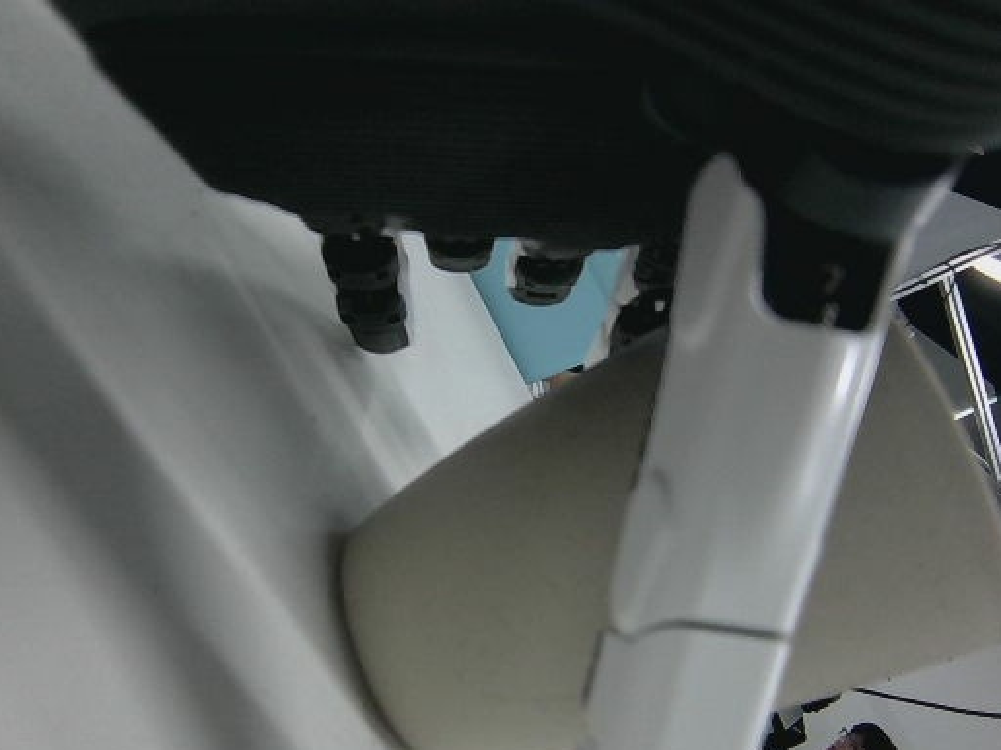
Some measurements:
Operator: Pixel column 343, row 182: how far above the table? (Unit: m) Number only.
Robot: 0.050
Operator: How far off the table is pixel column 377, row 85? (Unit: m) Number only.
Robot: 0.058
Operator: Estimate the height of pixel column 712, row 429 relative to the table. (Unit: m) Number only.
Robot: 0.072
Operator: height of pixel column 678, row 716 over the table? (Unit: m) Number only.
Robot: 0.059
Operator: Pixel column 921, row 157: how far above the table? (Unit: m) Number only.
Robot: 0.093
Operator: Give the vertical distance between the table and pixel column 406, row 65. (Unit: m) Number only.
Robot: 0.061
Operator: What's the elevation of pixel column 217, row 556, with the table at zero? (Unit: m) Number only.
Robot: 0.000
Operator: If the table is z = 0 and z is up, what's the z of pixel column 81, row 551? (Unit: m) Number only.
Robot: 0.000
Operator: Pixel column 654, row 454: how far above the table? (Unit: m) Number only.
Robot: 0.067
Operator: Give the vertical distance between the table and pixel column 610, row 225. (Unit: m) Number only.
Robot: 0.072
